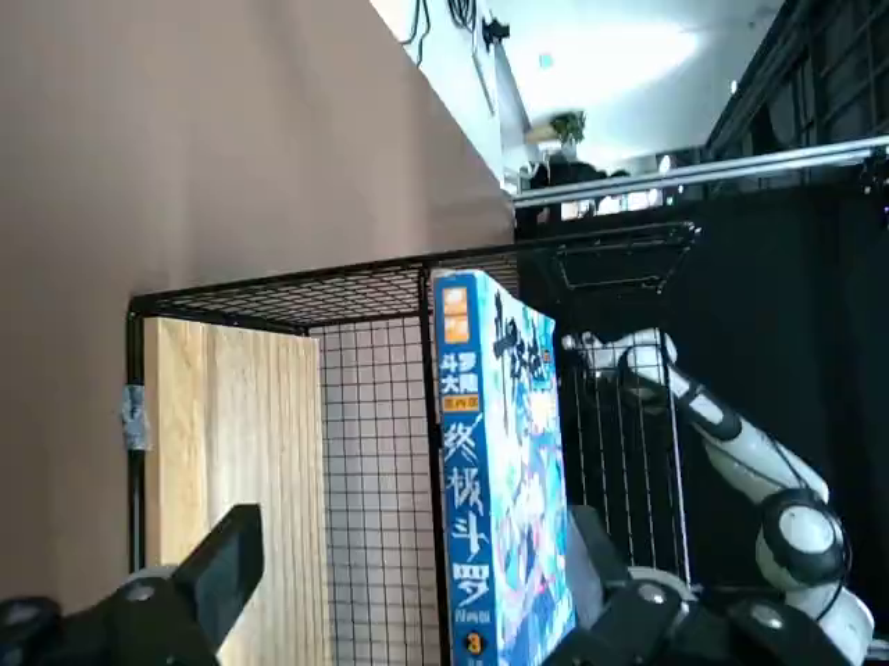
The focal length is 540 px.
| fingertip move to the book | 3.2 centimetres right, 5.9 centimetres down, 4.5 centimetres forward |
